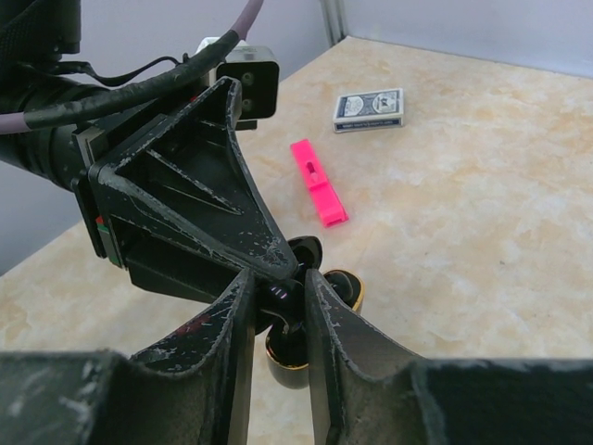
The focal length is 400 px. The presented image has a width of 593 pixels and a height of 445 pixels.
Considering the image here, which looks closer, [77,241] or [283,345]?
[283,345]

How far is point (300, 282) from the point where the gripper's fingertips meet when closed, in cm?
1.3

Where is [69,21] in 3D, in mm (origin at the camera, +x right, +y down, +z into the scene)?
(-115, -102, 201)

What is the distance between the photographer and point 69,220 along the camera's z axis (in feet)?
1.95

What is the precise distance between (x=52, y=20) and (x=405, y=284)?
31.1cm

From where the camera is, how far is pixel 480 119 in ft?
1.60

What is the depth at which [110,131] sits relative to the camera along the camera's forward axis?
165 mm

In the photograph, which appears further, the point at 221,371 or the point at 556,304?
the point at 556,304

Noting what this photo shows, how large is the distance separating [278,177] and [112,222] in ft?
1.12

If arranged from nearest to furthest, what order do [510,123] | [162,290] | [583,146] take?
[162,290] < [583,146] < [510,123]

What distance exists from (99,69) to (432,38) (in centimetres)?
50.4

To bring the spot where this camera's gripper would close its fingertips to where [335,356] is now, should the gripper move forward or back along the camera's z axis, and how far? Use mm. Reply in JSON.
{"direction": "back", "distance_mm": 72}

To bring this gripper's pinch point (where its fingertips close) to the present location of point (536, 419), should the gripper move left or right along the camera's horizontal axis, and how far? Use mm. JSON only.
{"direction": "right", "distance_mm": 24}

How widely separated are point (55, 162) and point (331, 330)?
17.8 centimetres

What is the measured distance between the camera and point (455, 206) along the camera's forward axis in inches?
15.90

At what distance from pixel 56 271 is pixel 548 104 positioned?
62.6 cm

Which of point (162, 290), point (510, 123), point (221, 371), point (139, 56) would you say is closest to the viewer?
point (221, 371)

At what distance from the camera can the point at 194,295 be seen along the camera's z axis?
0.598 feet

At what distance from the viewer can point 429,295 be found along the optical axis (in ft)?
1.13

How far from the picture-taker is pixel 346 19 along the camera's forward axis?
29.45 inches

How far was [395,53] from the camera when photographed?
0.65 meters

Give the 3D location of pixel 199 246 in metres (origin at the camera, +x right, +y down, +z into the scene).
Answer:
(-0.037, 0.009, 0.155)

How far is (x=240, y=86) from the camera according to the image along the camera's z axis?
0.703 ft

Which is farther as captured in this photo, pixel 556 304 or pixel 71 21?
pixel 556 304

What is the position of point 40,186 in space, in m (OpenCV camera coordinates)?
(-0.357, -0.050, 0.551)

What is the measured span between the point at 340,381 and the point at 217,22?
2.160ft

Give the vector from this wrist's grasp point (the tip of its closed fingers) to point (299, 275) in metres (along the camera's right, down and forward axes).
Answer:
(0.007, 0.000, 0.012)
